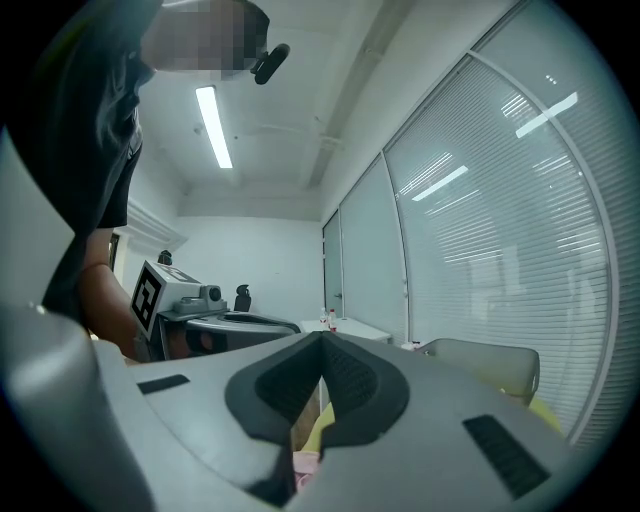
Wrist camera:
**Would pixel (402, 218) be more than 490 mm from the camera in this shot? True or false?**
True.

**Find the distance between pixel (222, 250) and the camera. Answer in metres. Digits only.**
2.515

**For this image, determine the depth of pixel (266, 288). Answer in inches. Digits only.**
102.8

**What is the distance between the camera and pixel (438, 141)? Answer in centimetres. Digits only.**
65.3

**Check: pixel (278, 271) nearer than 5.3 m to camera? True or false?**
True.

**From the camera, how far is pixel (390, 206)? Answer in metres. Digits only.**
1.153

